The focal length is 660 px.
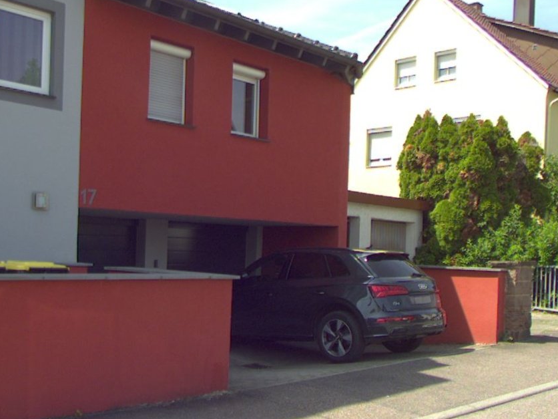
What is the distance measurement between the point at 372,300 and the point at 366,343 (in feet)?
2.02

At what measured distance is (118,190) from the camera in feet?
30.1

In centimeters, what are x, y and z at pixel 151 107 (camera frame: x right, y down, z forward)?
(-195, -148, 995)

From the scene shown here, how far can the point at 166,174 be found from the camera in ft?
32.3

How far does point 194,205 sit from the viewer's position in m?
10.3

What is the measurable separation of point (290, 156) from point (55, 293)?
23.9ft

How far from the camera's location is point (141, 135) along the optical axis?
951cm

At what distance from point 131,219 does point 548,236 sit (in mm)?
10346

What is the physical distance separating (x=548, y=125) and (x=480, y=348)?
1450cm

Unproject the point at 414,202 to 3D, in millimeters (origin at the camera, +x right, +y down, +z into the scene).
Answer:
(3371, -140, 17961)

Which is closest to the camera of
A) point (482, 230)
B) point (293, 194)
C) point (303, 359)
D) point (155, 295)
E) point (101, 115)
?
point (155, 295)

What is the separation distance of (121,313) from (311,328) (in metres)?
4.91

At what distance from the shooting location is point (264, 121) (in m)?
11.7

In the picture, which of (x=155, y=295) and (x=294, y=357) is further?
(x=294, y=357)

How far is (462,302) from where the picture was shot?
11.7m

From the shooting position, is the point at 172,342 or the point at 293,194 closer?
the point at 172,342

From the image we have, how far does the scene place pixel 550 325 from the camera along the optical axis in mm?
14082

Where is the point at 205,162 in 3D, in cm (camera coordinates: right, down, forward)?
(-118, -73, 1051)

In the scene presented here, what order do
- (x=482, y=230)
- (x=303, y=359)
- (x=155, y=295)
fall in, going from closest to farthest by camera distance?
(x=155, y=295) < (x=303, y=359) < (x=482, y=230)

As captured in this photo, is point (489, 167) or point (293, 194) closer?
point (293, 194)

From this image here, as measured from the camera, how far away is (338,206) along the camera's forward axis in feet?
43.2

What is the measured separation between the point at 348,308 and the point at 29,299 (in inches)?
232

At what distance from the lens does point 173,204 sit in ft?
32.7
